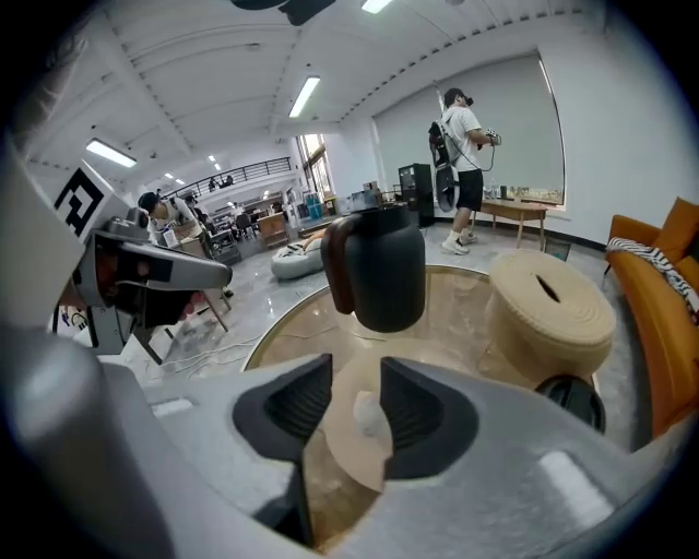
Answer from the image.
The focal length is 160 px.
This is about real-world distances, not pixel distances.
What's the spatial distance between the spot at pixel column 424, row 200 and the spot at pixel column 446, row 135?

57.9 in

When you look at this picture and think about how far things are from the camera, which would you say is nearer, the spot at pixel column 383, row 218 or the spot at pixel column 463, row 249?

the spot at pixel column 383, row 218

What's the z-distance of the spot at pixel column 257, row 330 from the camera?

42.0 in

